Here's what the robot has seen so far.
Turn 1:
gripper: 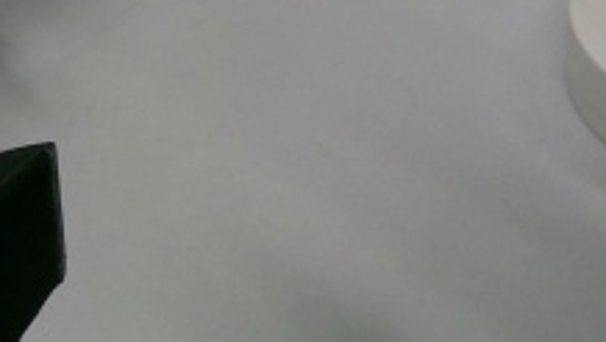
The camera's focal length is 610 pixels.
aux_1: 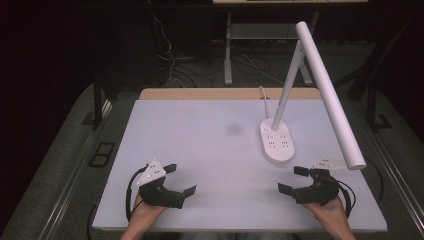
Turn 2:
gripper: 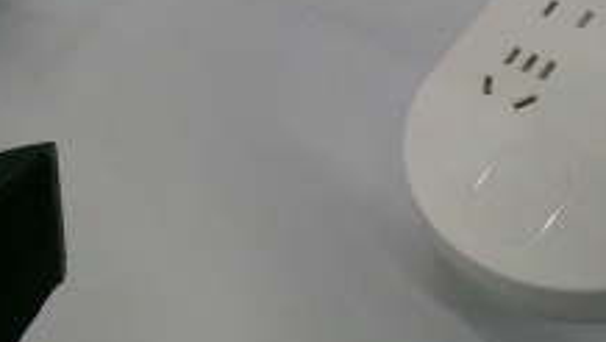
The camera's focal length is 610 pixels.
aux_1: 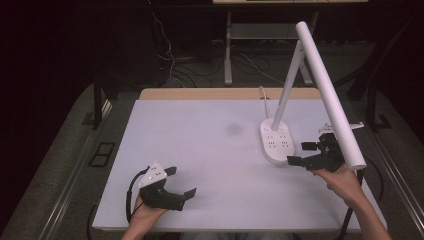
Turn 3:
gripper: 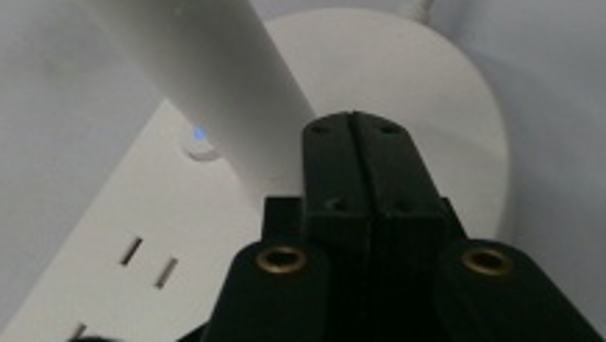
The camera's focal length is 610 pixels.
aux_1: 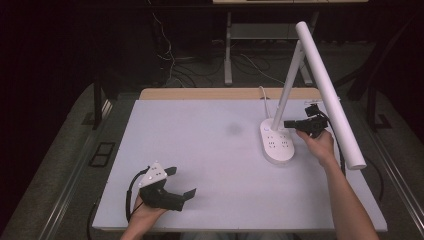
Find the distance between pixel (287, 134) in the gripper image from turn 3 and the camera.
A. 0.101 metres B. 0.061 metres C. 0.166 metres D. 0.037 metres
A. 0.101 metres
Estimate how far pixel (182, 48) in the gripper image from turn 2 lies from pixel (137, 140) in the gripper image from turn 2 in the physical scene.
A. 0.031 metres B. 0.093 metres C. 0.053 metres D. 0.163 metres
C. 0.053 metres
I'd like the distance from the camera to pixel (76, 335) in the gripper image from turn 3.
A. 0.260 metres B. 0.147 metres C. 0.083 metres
B. 0.147 metres
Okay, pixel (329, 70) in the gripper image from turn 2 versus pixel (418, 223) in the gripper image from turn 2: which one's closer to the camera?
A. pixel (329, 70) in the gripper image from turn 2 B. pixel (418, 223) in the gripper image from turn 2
B. pixel (418, 223) in the gripper image from turn 2
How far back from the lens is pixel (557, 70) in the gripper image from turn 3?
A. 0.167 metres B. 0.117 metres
A. 0.167 metres
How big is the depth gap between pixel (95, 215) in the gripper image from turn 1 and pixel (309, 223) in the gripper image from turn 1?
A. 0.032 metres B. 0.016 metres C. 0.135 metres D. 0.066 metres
A. 0.032 metres
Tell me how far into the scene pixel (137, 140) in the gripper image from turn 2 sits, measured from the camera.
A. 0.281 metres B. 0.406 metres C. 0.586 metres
A. 0.281 metres
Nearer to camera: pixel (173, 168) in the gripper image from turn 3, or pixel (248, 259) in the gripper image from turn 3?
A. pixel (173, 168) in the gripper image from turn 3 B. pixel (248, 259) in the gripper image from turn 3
B. pixel (248, 259) in the gripper image from turn 3
